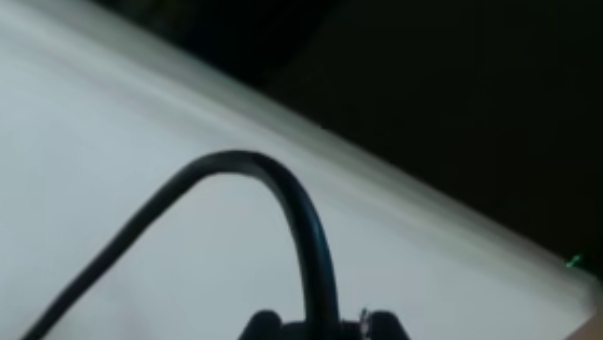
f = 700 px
Q: Say how much deeper the point at (67, 326) sits than the point at (22, 194). Reply in plain English.
A: Behind the point at (22, 194), at a greater camera distance, sits the point at (67, 326), by 113 mm.
Q: Is the separation between the point at (156, 332) and the camera under 300 mm?
A: no
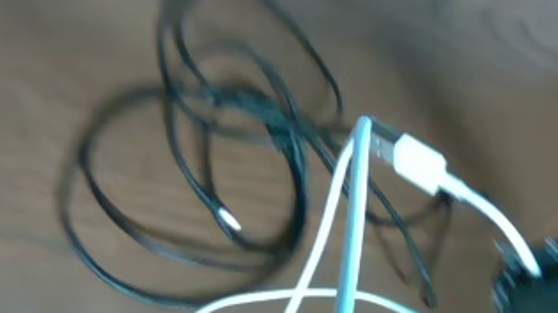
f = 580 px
Q: Say how much deeper the point at (376, 59) sits than the point at (280, 297). Reply in plain English.
A: Behind the point at (280, 297), at a greater camera distance, sits the point at (376, 59), by 112 mm.
Q: Is the separation between the point at (48, 76) and the camera under 200 mm?
A: no
